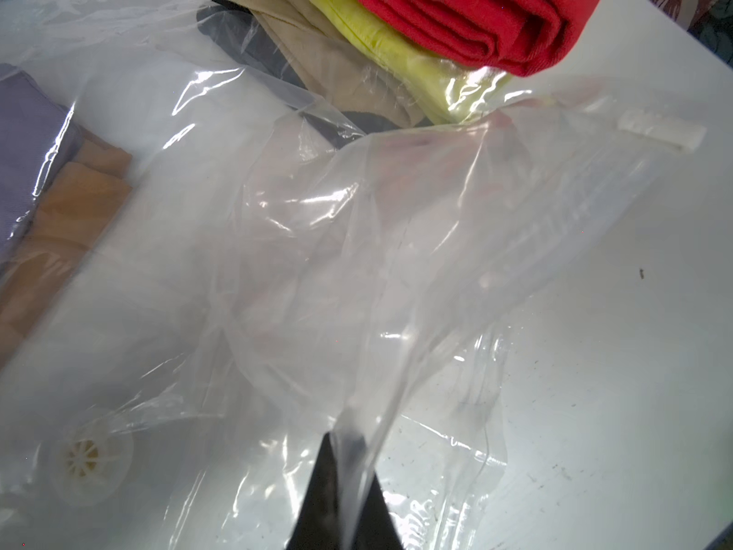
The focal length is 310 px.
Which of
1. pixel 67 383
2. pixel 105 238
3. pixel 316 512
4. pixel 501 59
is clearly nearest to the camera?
pixel 316 512

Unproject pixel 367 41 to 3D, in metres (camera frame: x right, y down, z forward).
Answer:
(0.000, -0.145, 0.202)

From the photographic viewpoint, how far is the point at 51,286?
21.9 cm

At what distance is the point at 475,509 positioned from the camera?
208 millimetres

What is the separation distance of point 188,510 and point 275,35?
338mm

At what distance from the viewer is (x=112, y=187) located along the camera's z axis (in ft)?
0.732

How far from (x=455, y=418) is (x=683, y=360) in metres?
0.171

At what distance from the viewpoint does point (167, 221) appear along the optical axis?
243 millimetres

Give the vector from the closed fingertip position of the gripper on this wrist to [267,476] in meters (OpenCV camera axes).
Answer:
(-0.058, 0.078, 0.108)

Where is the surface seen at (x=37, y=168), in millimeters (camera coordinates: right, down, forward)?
(-235, -71, 198)

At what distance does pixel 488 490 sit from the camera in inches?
8.34

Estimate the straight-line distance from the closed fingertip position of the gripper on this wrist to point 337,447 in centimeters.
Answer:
1.2

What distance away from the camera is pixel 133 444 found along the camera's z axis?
0.654 ft

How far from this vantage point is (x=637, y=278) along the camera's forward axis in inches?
10.14

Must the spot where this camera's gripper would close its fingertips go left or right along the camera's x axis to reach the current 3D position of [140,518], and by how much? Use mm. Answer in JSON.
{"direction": "left", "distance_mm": 138}

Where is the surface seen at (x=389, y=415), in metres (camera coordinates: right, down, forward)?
(0.015, 0.091, 0.219)

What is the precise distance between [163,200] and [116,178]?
0.115 ft

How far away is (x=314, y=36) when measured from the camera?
0.780 ft

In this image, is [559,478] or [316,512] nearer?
[316,512]

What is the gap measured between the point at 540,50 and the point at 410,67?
0.239ft

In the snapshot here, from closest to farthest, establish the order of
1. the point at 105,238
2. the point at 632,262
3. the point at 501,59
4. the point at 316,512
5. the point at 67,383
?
the point at 316,512
the point at 501,59
the point at 67,383
the point at 105,238
the point at 632,262

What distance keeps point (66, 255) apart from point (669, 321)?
0.459 metres

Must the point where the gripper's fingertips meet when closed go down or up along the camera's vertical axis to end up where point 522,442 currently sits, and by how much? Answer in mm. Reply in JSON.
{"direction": "down", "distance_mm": 57}

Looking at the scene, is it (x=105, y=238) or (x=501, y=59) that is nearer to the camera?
(x=501, y=59)

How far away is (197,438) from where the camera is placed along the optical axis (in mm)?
204

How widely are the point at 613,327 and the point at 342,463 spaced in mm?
250
